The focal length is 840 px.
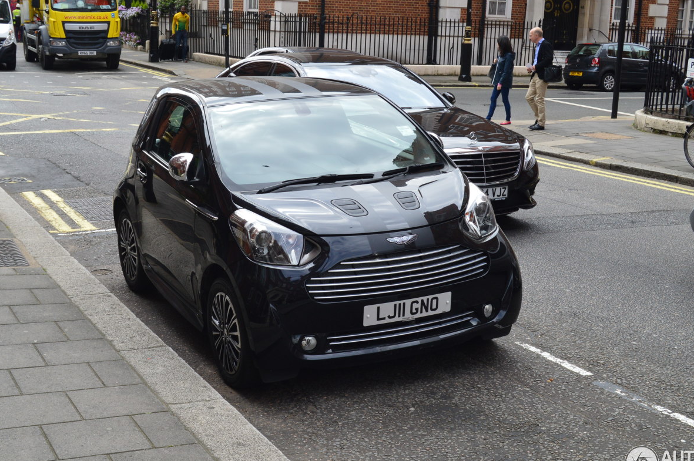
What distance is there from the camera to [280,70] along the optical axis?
1012cm

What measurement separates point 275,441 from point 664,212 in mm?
6778

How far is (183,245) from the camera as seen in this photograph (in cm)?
506

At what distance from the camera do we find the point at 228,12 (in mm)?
29541

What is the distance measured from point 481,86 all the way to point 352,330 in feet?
76.7

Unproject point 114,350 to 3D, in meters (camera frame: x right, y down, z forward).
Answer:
(-1.32, 0.68, 4.77)

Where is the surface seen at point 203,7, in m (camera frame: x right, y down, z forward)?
(-6.24, -9.68, 36.46)

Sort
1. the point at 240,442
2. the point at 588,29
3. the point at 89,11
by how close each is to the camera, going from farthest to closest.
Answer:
the point at 588,29
the point at 89,11
the point at 240,442

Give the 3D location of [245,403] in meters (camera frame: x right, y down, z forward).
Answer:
(-0.53, 0.91, 4.42)

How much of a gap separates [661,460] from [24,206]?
24.1 ft

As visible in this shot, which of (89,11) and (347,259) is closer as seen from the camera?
(347,259)

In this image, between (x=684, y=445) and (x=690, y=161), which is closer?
(x=684, y=445)

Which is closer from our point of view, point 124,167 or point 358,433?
point 358,433

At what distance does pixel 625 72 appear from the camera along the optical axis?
1050 inches

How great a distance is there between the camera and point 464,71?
27514 mm

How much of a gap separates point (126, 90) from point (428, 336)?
1919cm

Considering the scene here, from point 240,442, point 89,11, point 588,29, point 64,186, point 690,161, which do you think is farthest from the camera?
point 588,29

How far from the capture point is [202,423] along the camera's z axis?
3.90 meters

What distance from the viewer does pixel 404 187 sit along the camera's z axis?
4908 mm

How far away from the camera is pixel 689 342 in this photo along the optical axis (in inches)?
209

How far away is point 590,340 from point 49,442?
3286 millimetres

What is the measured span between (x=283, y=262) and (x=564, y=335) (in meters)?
2.09

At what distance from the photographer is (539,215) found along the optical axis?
29.6ft
